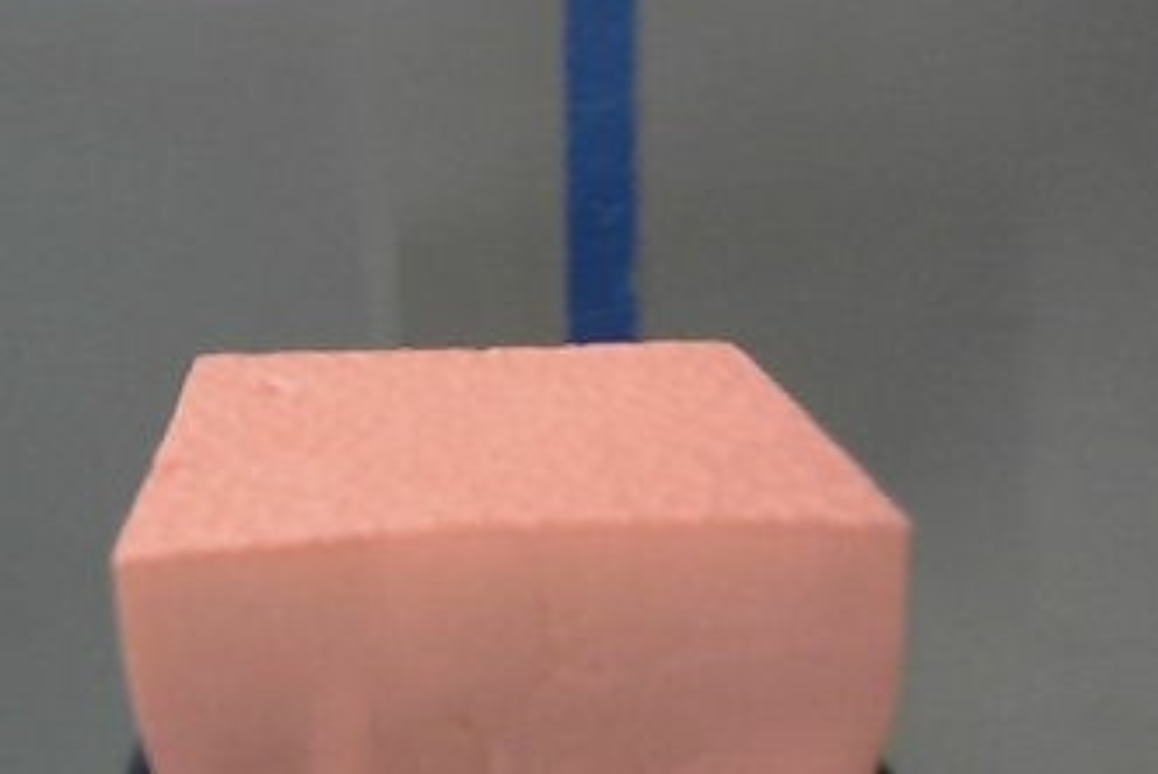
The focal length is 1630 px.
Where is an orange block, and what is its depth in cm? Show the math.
Location: (516, 642)
Endpoints: (131, 686), (893, 686)
Apparent span = 893 - 131 = 762 px
Real span ≈ 6.0 cm
Distance = focal length * real span / apparent span = 1630 * 6.0 / 762 = 12.8 cm
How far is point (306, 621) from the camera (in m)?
0.127
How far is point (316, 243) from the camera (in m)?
0.227
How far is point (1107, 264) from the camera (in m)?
0.218
